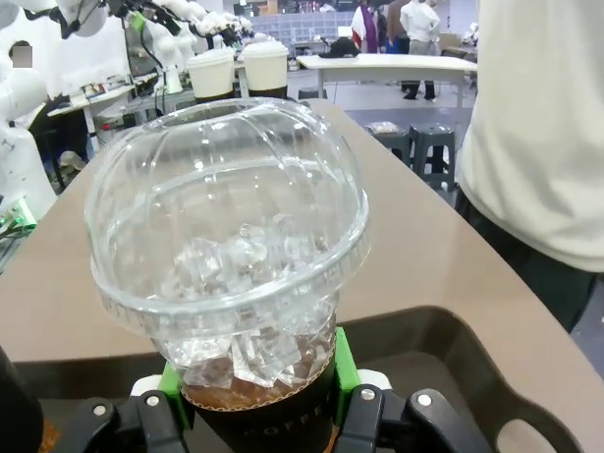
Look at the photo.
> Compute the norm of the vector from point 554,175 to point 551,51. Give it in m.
The actual distance between point 554,175 and point 551,51 is close to 0.146 m.
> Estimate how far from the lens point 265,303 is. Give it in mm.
The distance between the lens and point 265,303 is 85 mm.
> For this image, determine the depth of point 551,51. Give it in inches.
Relative to the camera, point 551,51 sits at a depth of 11.5 in.
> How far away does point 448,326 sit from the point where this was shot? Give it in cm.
In this image, the depth of point 448,326 is roughly 22.6 cm.
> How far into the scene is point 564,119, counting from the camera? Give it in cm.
Measured from the camera, point 564,119 is 30.7 cm away.
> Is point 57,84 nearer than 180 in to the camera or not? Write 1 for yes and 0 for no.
1
